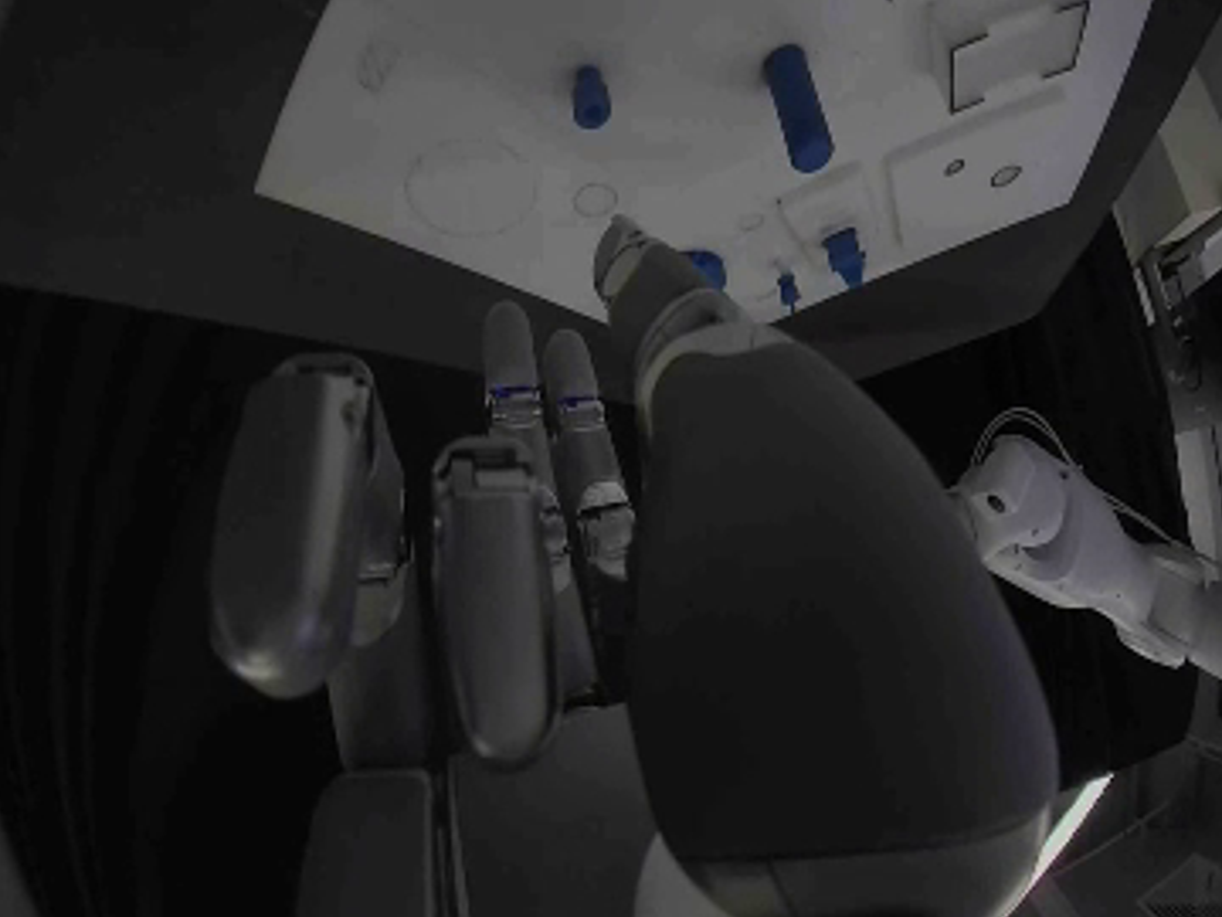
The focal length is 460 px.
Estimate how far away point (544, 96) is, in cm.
14.0
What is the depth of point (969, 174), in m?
0.232
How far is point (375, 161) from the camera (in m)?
0.145
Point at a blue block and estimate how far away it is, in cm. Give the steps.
Location: (792, 83)
Edges: (778, 48), (818, 171)
Apparent size = √((818 − 778)² + (171 − 48)²) = 129 px
Real size ≈ 4.0 cm
Depth = focal length × real size ÷ apparent size = 460 × 4.0 ÷ 129 = 14.3 cm
